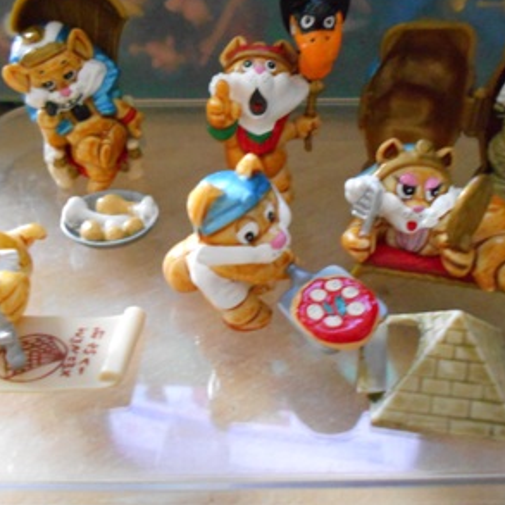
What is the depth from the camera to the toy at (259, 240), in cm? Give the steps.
Edges: (209, 173), (360, 348)
True span parallel to the image plane ≈ 4.3 cm
Span in the image = √((360 - 209)² + (348 - 173)²) = 231 px
Focal length ≈ 580 px
Depth = focal length · true span / span in the image = 580 · 4.3 / 231 = 10.8 cm
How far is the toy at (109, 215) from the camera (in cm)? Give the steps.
Edges: (60, 218), (158, 218)
True span parallel to the image plane ≈ 2.4 cm
Span in the image = 158 - 60 = 98 px
Depth = focal length · true span / span in the image = 580 · 2.4 / 98 = 14.2 cm
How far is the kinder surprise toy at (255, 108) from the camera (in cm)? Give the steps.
Edges: (286, 41), (286, 201)
True span parallel to the image plane ≈ 4.0 cm
Span in the image = 201 - 41 = 160 px
Depth = focal length · true span / span in the image = 580 · 4.0 / 160 = 14.5 cm
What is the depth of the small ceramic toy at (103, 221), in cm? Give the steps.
Edges: (60, 226), (159, 210)
True span parallel to the image plane ≈ 2.4 cm
Span in the image = √((159 - 60)² + (226 - 210)²) = 100 px
Depth = focal length · true span / span in the image = 580 · 2.4 / 100 = 13.9 cm
